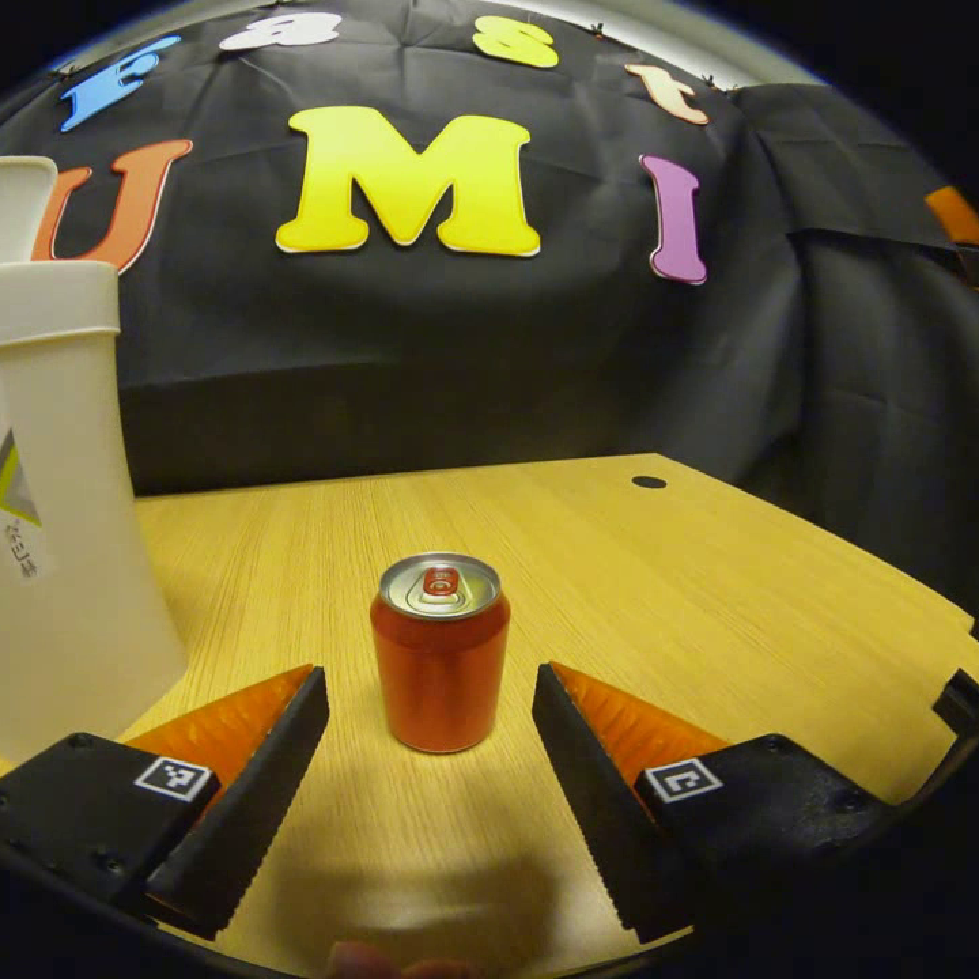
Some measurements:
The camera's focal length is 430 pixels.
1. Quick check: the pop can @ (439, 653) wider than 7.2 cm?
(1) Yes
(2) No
(2)
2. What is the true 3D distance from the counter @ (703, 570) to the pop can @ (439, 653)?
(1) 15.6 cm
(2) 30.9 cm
(2)
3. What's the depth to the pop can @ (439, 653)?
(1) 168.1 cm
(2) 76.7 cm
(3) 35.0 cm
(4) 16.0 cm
(4)
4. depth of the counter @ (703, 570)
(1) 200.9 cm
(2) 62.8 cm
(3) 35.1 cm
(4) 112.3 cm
(3)
